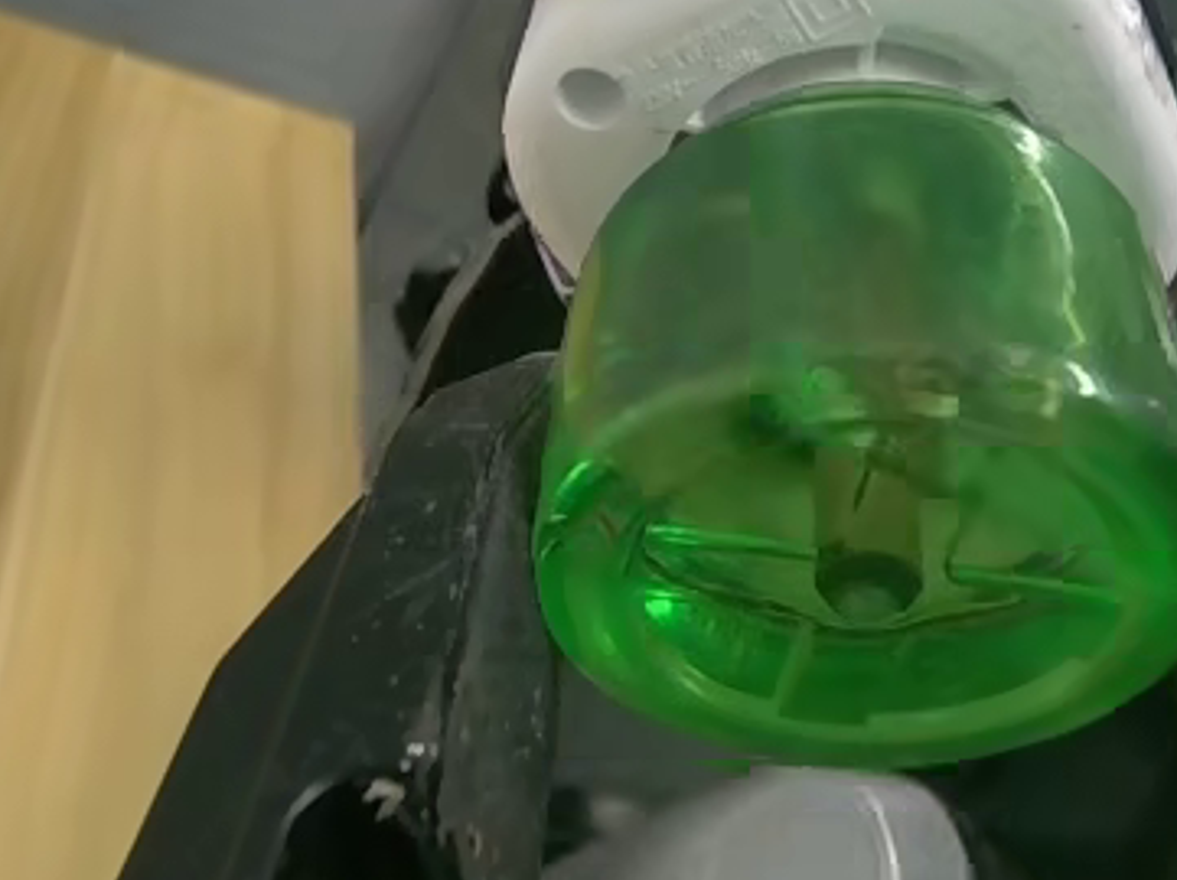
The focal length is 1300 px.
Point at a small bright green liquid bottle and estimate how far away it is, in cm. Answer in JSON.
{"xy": [885, 510], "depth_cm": 7.6}
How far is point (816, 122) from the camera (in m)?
0.09
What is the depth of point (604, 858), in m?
0.44
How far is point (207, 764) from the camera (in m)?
0.06
